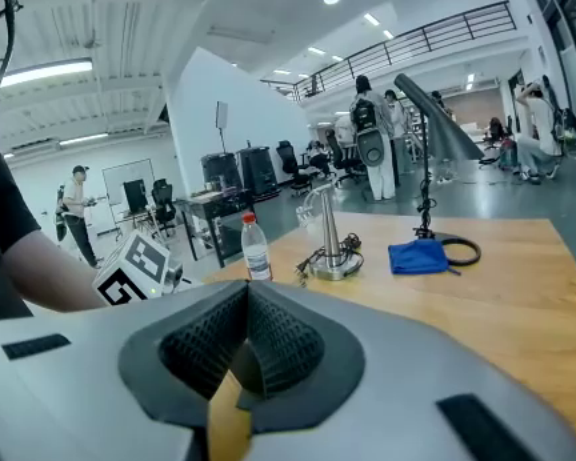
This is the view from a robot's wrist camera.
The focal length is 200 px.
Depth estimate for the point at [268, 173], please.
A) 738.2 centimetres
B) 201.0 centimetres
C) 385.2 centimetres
C) 385.2 centimetres
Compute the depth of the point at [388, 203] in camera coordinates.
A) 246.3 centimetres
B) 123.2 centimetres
A) 246.3 centimetres
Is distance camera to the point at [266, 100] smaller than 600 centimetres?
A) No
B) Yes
B) Yes
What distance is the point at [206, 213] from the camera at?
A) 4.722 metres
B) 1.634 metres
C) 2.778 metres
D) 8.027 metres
B) 1.634 metres
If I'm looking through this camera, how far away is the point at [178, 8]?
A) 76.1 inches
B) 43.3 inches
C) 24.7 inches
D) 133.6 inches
B) 43.3 inches
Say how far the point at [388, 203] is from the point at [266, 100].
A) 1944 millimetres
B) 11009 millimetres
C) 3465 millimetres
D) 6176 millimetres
C) 3465 millimetres
